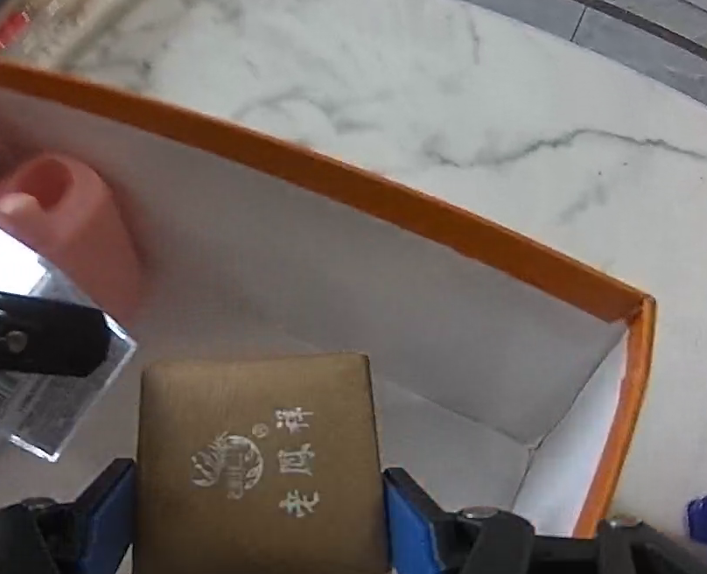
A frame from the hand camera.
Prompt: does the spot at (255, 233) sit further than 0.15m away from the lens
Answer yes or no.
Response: yes

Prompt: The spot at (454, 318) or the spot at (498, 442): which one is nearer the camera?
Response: Should be the spot at (454, 318).

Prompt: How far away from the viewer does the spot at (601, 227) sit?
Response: Maybe 0.342m.

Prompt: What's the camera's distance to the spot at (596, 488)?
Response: The spot at (596, 488) sits about 0.147m away.

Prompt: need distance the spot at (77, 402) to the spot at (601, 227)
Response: I'd say 0.284m.

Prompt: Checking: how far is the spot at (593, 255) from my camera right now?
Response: Around 0.330m.

